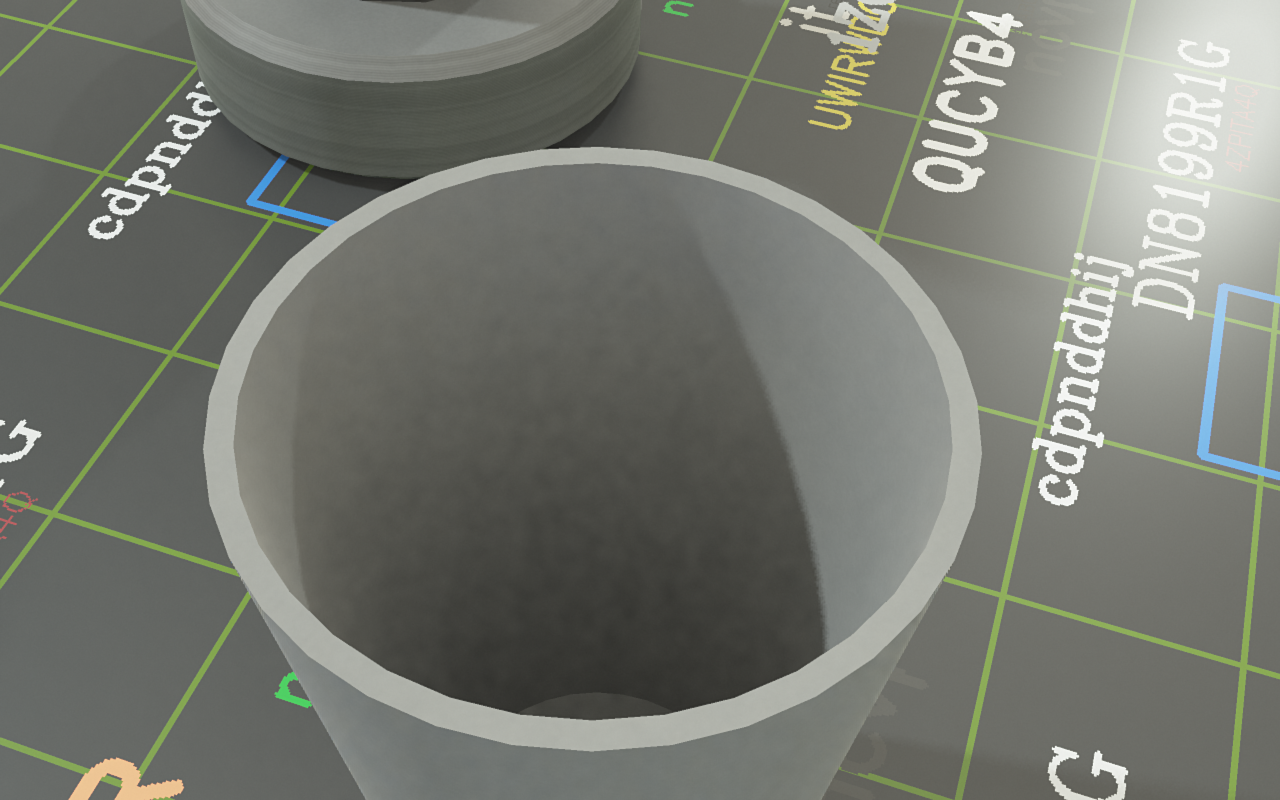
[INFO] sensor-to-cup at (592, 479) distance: 219mm
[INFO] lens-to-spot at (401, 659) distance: 215mm
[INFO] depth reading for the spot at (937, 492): 155mm
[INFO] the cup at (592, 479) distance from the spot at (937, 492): 75mm
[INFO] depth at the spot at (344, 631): 190mm
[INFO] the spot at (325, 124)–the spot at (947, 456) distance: 215mm
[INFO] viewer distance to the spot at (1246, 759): 255mm
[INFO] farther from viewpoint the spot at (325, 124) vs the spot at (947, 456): the spot at (325, 124)
